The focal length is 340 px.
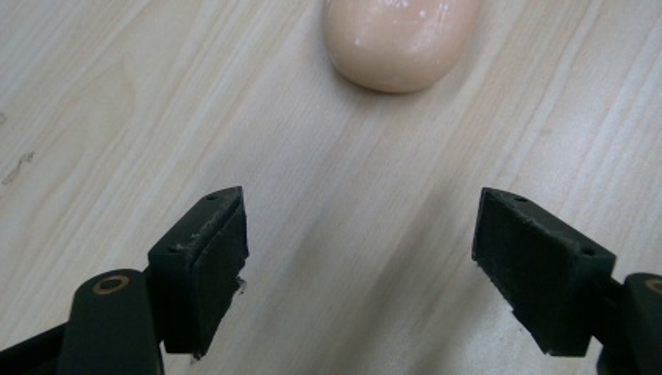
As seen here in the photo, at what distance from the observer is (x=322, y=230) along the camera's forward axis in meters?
0.132

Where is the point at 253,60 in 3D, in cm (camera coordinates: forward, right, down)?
(14.9, -3.4, -5.6)

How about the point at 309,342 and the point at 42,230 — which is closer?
the point at 309,342

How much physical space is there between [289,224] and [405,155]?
0.053 m

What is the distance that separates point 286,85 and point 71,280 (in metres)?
0.123

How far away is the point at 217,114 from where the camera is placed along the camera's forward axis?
5.77 inches

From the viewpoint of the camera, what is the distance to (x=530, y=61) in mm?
133

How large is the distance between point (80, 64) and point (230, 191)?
13.0 centimetres

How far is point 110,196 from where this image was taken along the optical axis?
0.146 metres

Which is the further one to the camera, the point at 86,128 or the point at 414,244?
the point at 86,128

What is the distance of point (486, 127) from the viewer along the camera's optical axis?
0.131 meters

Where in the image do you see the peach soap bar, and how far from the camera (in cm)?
(400, 39), 11.5 cm

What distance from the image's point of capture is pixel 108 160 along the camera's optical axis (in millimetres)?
150

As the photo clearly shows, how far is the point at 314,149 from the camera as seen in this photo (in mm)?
138

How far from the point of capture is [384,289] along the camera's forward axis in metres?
0.125

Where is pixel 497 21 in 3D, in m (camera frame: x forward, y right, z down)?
(0.138, 0.068, -0.069)

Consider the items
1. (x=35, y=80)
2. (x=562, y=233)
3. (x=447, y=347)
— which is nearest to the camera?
(x=562, y=233)

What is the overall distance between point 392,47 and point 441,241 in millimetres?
71
